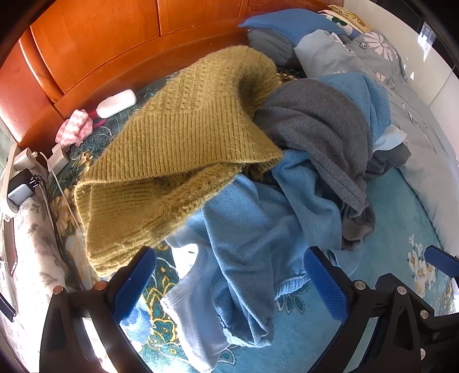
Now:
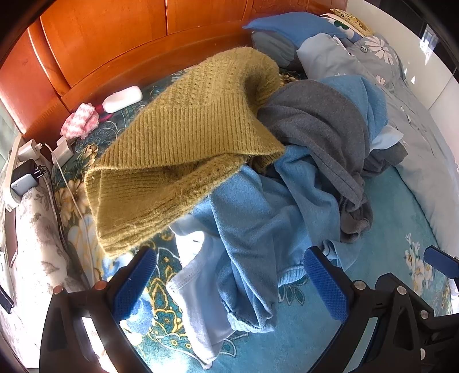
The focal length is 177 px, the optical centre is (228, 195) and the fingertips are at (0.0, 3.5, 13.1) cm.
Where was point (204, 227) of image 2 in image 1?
[199, 237]
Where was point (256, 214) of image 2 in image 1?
[252, 226]
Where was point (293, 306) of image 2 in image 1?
[293, 314]
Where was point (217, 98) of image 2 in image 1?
[209, 102]
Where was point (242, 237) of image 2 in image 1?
[237, 253]
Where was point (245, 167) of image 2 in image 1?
[240, 176]
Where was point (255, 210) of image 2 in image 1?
[251, 222]
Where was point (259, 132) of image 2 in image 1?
[254, 138]
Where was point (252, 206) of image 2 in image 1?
[248, 218]
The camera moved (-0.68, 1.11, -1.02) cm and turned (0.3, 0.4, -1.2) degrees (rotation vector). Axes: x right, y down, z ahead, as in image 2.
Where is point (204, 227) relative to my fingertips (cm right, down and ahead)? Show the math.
Same point in image 1: (199, 237)
Lens distortion: too large to triangulate
Depth by eye ≈ 18.6 cm
Right of the camera = (x - centre x) · depth / focal length = (204 - 228) · 18.6 / 177 = -2.5 cm
Down from the camera = (y - centre y) · depth / focal length = (227 - 195) · 18.6 / 177 = 3.4 cm
Offset = (right, down, depth) - fingertips = (-2.5, 3.4, 18.6) - (0.0, 3.5, 13.1) = (-2.5, -0.1, 5.5) cm
Between the fingers? no
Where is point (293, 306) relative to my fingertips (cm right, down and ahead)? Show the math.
Same point in image 1: (293, 314)
Lens distortion: too large to triangulate
Depth by eye ≈ 20.0 cm
Right of the camera ≈ 9.2 cm
Down from the camera ≈ 15.5 cm
Offset = (right, down, depth) - fingertips = (9.2, 15.5, 20.0) - (0.0, 3.5, 13.1) = (9.2, 12.0, 6.9) cm
Between the fingers? no
